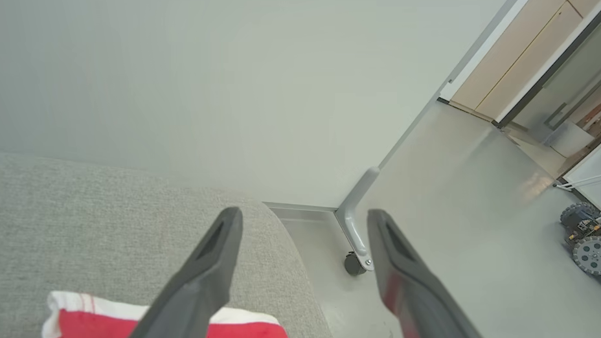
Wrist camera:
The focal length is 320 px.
- Tell me the distance between the camera and the point at (398, 241).
a. 4 centimeters
b. 9 centimeters
- b
- Seen from the camera, which is farther off, the point at (131, 63) or the point at (258, 239)?
a. the point at (258, 239)
b. the point at (131, 63)
- b
- From the camera, how far is the point at (535, 155)?
a. 1121 centimeters
b. 618 centimeters
c. 341 centimeters
- c
